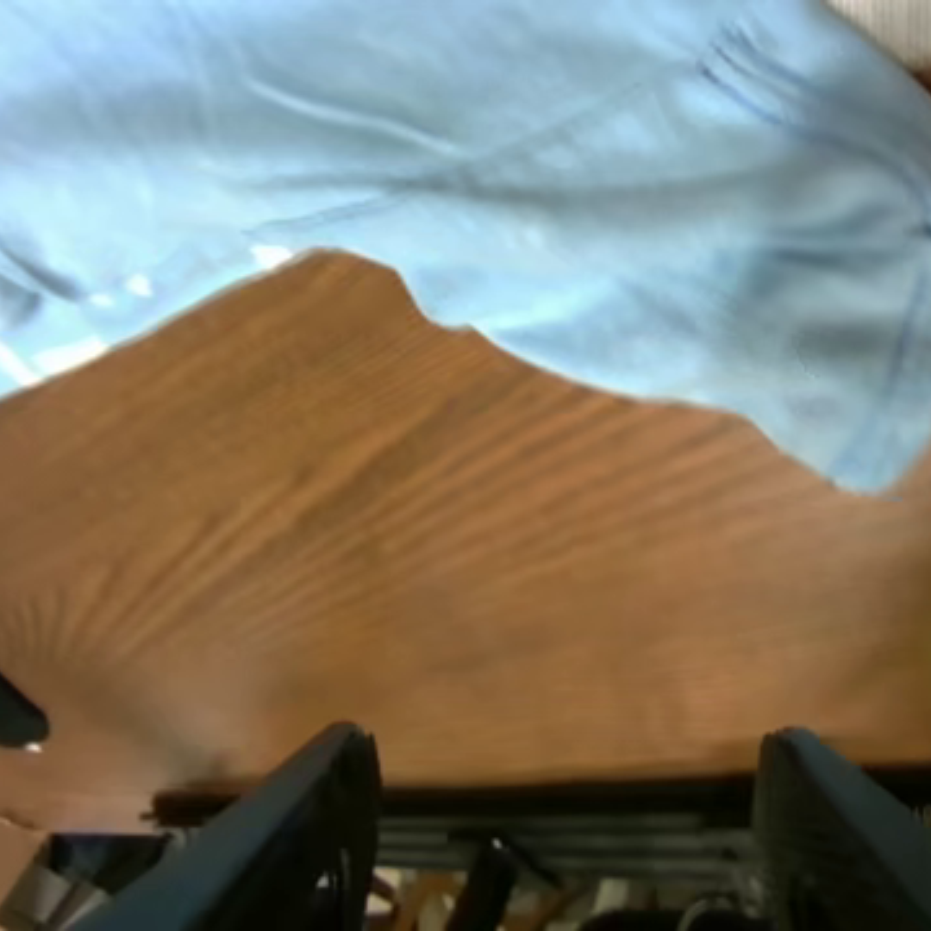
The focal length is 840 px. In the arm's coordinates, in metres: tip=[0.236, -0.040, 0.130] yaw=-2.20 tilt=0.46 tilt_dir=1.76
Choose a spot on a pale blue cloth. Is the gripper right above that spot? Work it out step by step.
Pale blue cloth: pixel (660, 184)
Going straight down, the gripper lands at: (762, 229)
Error right in the picture ~ -0.024 m
Error up in the picture ~ 0.006 m
Picture right, in the arm's axes = (cos(yaw), sin(yaw)) = (cos(-2.20), sin(-2.20)) = (-0.589, -0.808)
Picture up, in the arm's axes = (-sin(yaw), cos(yaw)) = (0.808, -0.589)
Move = error right * picture right + error up * picture up = -0.024 * (-0.589, -0.808) + 0.006 * (0.808, -0.589) = (0.019, 0.016) m
Target = tip + move = (0.236, -0.040) + (0.019, 0.016) = (0.255, -0.024) m
Length of the move = sqrt(0.019**2 + 0.016**2) = 0.025 m
Lined up (within 0.02 m)? 0.025 >= 0.02, so no
